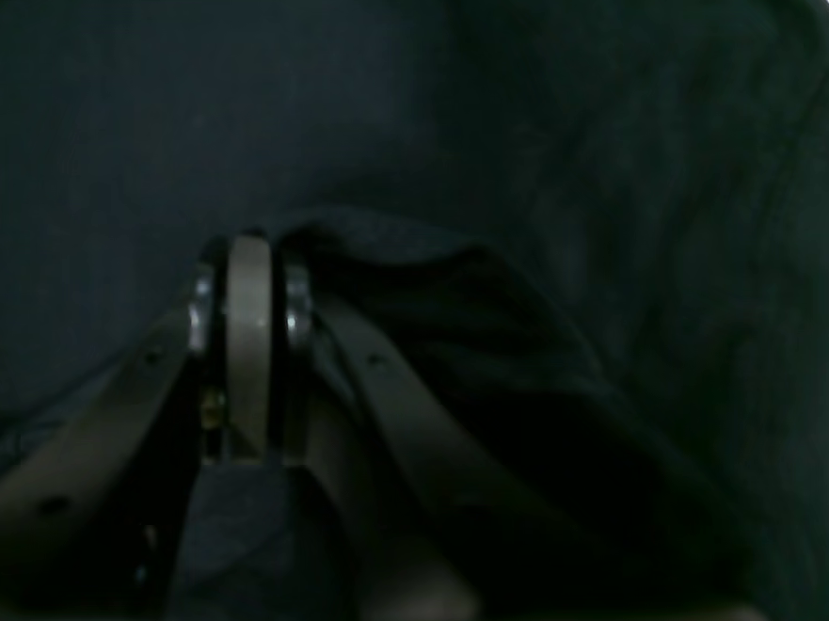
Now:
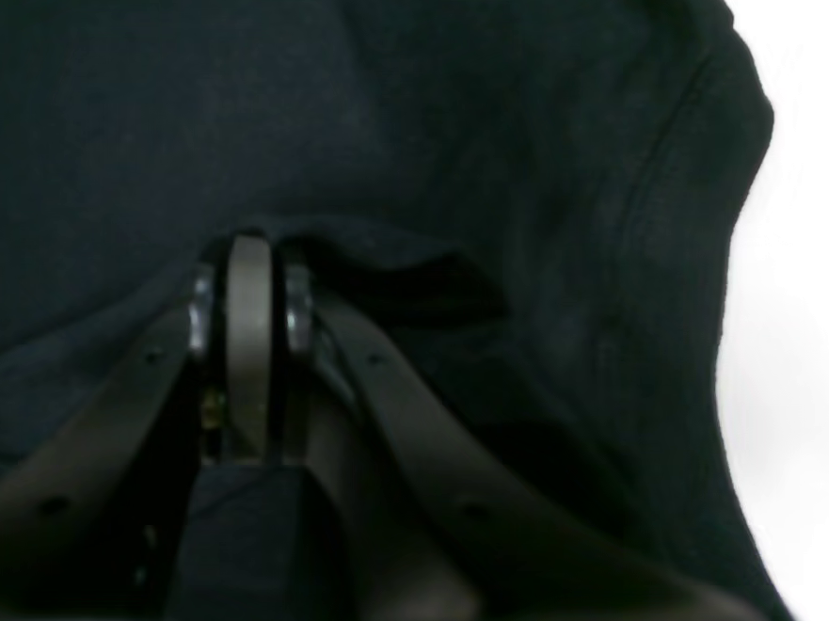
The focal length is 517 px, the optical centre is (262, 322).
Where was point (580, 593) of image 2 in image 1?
on the gripper
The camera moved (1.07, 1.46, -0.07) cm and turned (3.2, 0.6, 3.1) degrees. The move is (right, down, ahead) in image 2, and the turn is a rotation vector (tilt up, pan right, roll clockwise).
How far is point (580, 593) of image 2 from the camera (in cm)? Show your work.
Match in image 1: it moves with the camera, so can't triangulate
Estimated depth ≈ 4.7 cm
